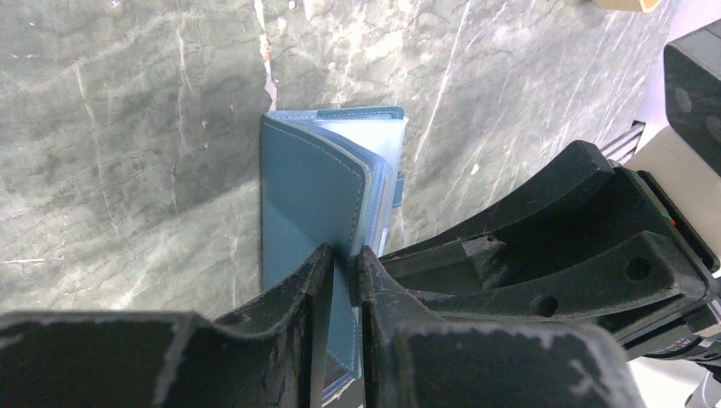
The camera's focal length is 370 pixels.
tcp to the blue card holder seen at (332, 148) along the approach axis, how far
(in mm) About 23mm along the axis.
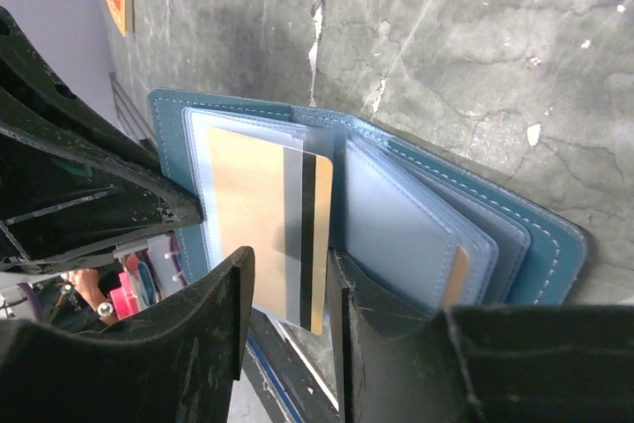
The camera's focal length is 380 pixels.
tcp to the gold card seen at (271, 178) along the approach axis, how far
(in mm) About 16mm along the axis.
